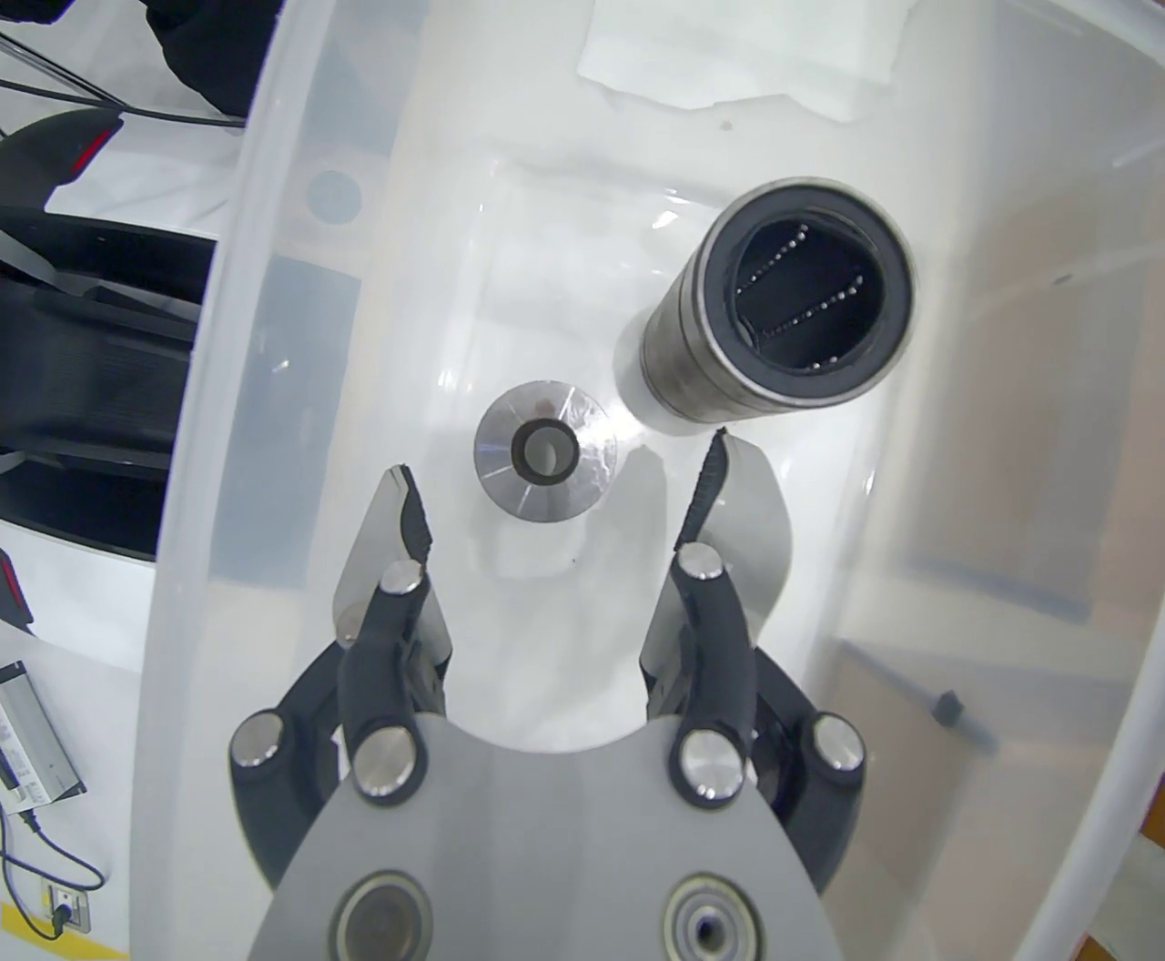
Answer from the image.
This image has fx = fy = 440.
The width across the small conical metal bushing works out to 3.7 cm.
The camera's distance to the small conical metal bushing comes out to 11.5 cm.
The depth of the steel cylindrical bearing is 12.2 cm.
